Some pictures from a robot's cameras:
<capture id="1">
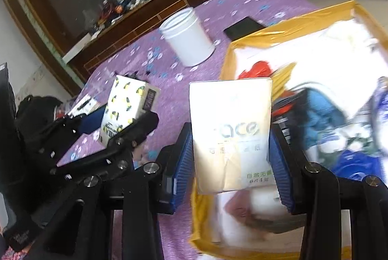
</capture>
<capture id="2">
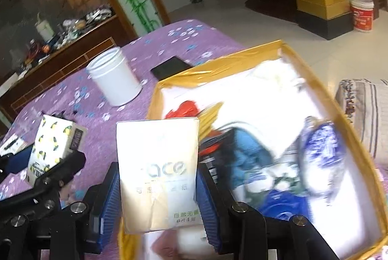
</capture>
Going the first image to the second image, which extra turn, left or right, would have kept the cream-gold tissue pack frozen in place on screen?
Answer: left
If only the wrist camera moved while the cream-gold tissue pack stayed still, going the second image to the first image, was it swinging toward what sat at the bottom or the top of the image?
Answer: the bottom
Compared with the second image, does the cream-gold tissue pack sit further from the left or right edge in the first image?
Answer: left
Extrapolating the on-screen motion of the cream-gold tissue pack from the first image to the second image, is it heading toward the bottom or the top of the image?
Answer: the bottom
